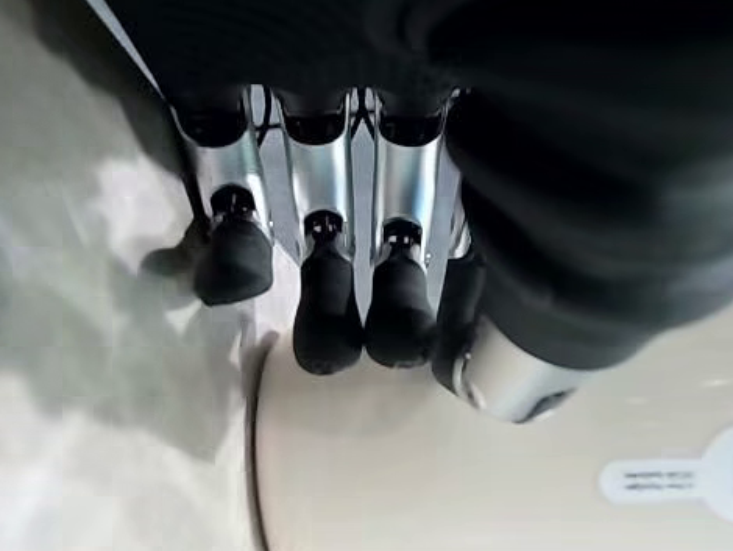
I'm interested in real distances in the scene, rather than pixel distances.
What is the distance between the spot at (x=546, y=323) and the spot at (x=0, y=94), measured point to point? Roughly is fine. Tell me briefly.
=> Somewhere around 8 centimetres.
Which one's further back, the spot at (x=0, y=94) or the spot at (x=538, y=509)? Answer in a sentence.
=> I think the spot at (x=538, y=509).
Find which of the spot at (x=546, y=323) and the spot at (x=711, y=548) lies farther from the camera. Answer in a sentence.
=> It's the spot at (x=711, y=548).
